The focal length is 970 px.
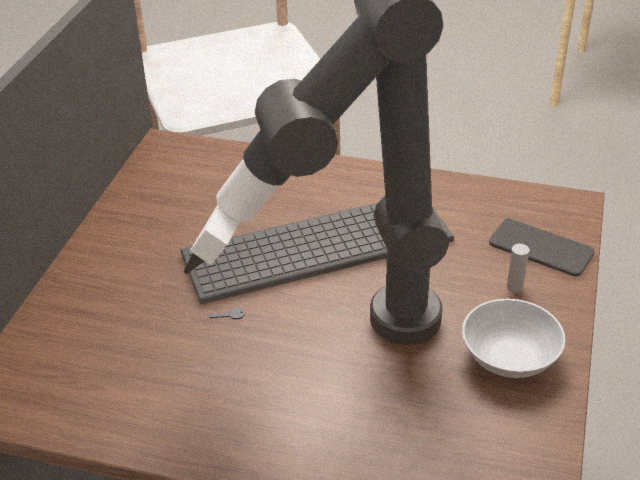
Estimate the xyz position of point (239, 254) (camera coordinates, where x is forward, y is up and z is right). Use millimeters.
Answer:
(1582, -24, -131)

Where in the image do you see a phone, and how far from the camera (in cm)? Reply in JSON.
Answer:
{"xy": [543, 246], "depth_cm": 159.7}

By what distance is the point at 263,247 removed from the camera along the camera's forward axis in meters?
1.594

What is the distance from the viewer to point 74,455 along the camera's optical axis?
1.298m

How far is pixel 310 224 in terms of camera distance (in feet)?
5.375

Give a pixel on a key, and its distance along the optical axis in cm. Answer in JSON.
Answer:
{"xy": [232, 314], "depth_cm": 149.5}

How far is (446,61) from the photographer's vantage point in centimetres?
333.4

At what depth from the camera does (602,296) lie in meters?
2.425

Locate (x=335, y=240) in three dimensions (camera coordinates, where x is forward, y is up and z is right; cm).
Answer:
(160.5, -0.1, 2.6)

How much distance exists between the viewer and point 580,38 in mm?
3339

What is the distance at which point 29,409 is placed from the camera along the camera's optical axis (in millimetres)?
1360

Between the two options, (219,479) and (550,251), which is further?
(550,251)

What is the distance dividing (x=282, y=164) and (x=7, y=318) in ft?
1.954

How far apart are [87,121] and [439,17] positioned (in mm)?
751

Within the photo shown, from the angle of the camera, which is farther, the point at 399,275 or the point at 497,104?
the point at 497,104

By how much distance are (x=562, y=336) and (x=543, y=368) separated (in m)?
0.068

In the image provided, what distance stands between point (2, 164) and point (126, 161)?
424 mm

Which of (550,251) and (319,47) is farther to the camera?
(319,47)

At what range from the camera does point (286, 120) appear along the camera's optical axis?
111.0cm
